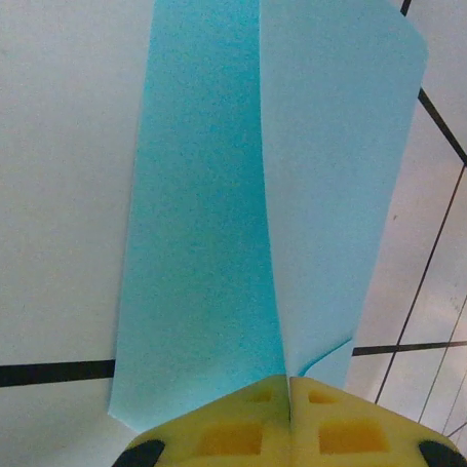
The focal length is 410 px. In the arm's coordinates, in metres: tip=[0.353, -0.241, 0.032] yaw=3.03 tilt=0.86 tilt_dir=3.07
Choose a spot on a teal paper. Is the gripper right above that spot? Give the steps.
Teal paper: pixel (202, 334)
Spot straight below the gripper: (225, 358)
Offset right in the picture ≈ -0.006 m
Offset up in the picture ≈ 0.010 m
Picture right, in the arm's axes = (cos(yaw), sin(yaw)) = (cos(3.03), sin(3.03)) = (-0.994, 0.111)
Picture up, in the arm's axes = (-sin(yaw), cos(yaw)) = (-0.111, -0.994)
Move = offset right × picture right + offset up × picture up = -0.006 × (-0.994, 0.111) + 0.010 × (-0.111, -0.994) = (0.005, -0.011) m
Target = tip + move = (0.353, -0.241) + (0.005, -0.011) = (0.358, -0.252) m
Length of the move = √(0.005² + (-0.011)²) = 0.012 m
Lined up (within 0.02 m)? 0.012 < 0.02, so yes
